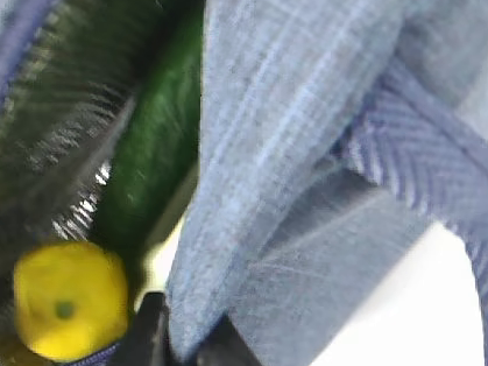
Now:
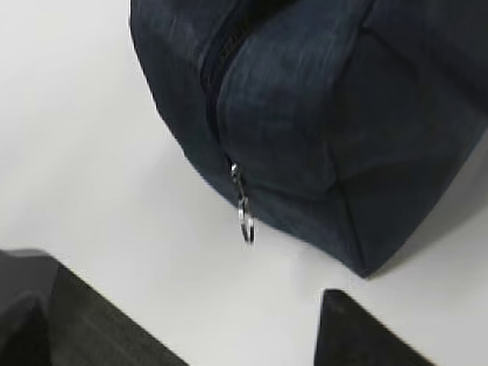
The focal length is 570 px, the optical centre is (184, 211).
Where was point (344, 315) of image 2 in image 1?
on the gripper
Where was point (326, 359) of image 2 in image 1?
on the gripper
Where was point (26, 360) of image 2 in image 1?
on the gripper
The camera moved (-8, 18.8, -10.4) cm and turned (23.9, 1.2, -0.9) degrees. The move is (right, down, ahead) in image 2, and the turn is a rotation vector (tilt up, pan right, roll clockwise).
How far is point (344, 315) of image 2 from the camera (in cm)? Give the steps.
In image 1: it moves with the camera, so can't triangulate
Depth by eye ≈ 10.3 cm
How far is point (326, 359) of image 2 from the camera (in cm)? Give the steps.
In image 1: it moves with the camera, so can't triangulate
Depth by eye ≈ 10.8 cm
